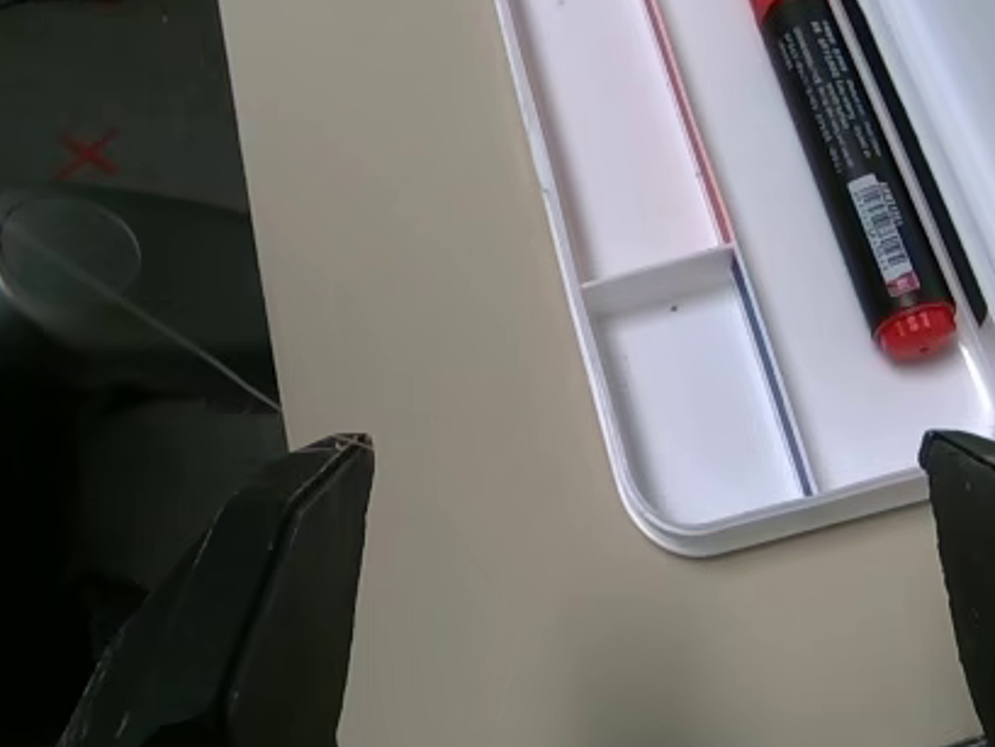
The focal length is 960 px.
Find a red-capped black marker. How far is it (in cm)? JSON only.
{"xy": [906, 298], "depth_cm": 20.6}
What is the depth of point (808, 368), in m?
0.22
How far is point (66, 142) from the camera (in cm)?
130.2
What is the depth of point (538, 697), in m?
0.20
